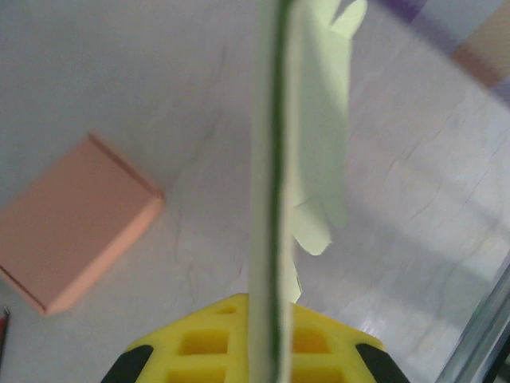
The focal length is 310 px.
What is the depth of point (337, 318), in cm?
34.5
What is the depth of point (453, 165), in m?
0.42
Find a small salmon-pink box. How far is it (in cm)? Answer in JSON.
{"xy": [76, 228], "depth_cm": 30.0}
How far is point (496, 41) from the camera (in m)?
0.48
